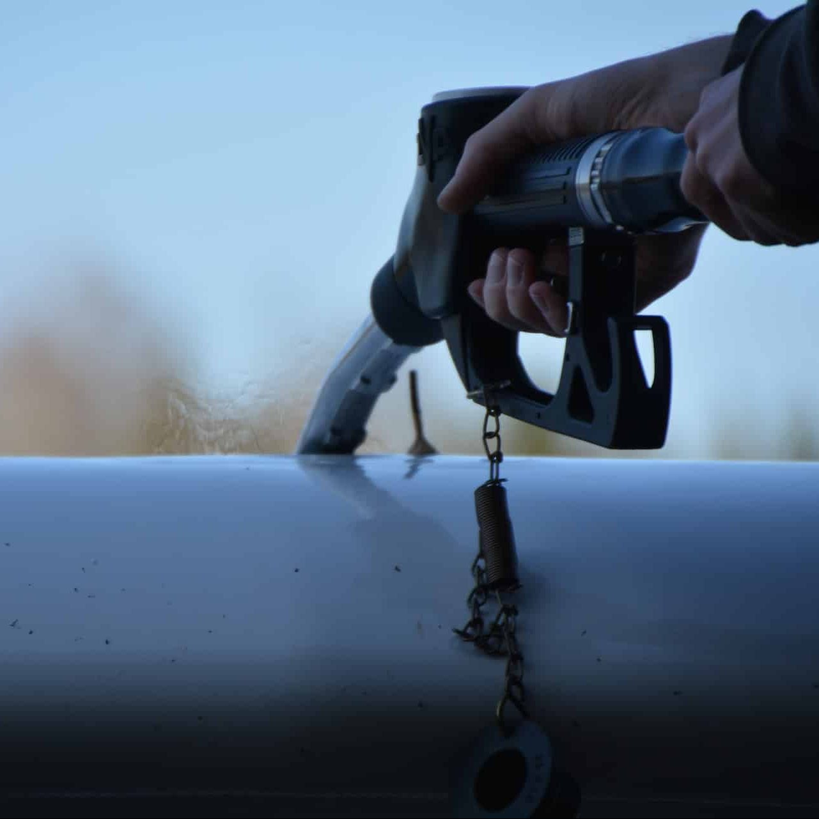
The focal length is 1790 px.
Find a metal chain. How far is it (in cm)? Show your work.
Pixel: (481, 593)
Edge pixels: (484, 387), (504, 733)
Size in the image = sqrt((504 - 484)**2 + (733 - 387)**2) = 347 px
Real size ~ 15.1 cm
Distance = focal length * real size / size in the image = 1790 * 15.1 / 347 = 77.9 cm
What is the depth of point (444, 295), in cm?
92.9
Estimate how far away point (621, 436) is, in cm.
78.2
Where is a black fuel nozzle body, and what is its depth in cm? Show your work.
Pixel: (528, 218)
Edge pixels: (457, 93), (629, 447)
Size in the image = sqrt((629 - 457)**2 + (447 - 93)**2) = 394 px
Real size ~ 18.2 cm
Distance = focal length * real size / size in the image = 1790 * 18.2 / 394 = 82.7 cm
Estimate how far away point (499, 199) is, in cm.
87.3
